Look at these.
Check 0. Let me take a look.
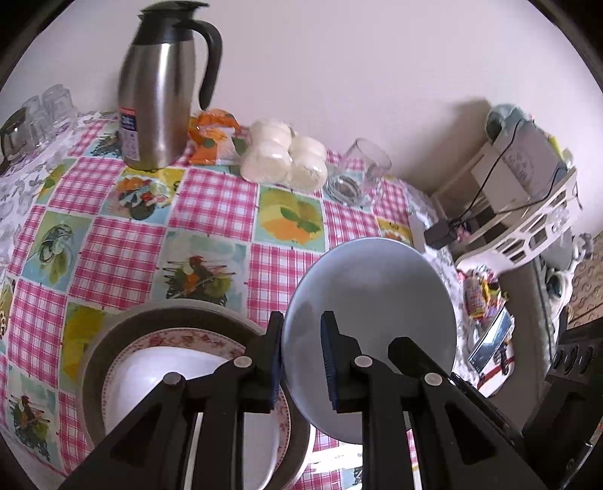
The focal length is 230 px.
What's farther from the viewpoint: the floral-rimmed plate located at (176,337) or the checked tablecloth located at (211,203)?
checked tablecloth
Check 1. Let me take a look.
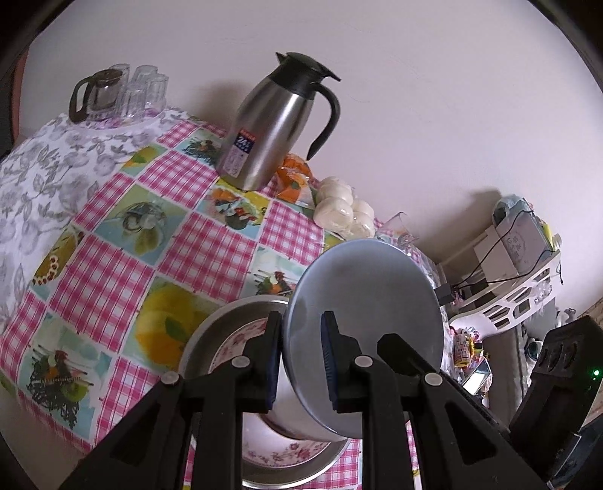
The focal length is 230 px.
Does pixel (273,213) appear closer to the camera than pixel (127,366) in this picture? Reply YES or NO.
NO.
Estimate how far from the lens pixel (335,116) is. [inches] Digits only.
12.6
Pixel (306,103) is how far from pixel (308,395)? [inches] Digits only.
15.7
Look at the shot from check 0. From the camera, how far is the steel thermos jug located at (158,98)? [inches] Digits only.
8.3
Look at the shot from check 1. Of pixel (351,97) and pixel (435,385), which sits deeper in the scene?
pixel (351,97)
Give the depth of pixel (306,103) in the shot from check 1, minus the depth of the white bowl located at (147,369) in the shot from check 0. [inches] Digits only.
6.5
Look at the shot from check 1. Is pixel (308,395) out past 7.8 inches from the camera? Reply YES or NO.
NO.
